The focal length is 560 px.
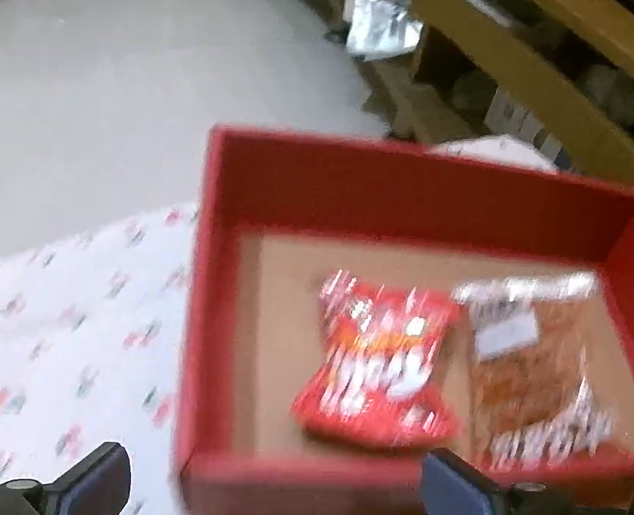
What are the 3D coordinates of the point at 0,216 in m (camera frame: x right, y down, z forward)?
(-0.447, -0.071, 0.710)

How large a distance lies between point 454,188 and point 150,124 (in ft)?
2.291

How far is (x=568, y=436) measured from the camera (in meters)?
0.232

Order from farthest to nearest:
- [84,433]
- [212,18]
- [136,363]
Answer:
[212,18] > [136,363] > [84,433]

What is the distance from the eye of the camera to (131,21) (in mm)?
1183

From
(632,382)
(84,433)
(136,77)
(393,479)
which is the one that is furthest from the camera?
(136,77)

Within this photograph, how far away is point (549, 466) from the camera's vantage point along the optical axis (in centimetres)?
19.2

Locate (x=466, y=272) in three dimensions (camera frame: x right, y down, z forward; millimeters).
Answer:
(95, 8, 350)

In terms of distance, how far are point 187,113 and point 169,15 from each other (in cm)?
46.2

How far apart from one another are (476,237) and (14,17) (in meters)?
1.331

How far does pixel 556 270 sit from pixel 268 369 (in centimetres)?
21.7

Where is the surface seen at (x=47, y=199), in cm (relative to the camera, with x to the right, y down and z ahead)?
(-38.6, -9.3, 74.4)

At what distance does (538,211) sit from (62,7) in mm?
1336

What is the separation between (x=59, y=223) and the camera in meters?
0.718

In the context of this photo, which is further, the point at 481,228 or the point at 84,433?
the point at 481,228

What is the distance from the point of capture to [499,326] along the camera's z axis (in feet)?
0.946

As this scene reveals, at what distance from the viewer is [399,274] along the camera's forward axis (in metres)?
0.338

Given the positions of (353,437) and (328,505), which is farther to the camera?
(353,437)

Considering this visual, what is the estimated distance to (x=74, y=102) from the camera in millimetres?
920

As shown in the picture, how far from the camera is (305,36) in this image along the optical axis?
121.0 centimetres

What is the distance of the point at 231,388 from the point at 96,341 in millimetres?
73

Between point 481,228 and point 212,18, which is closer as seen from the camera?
point 481,228

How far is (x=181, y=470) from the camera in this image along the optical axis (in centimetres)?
16.7
